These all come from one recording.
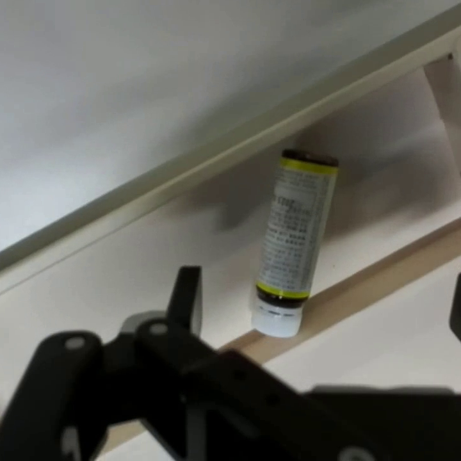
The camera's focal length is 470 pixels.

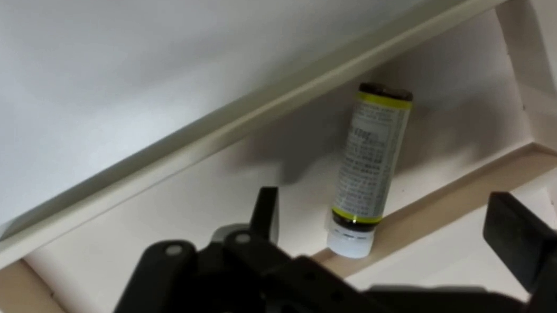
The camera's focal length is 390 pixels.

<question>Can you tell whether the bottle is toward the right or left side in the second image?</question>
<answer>right</answer>
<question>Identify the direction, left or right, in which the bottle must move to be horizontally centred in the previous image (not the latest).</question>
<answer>left</answer>
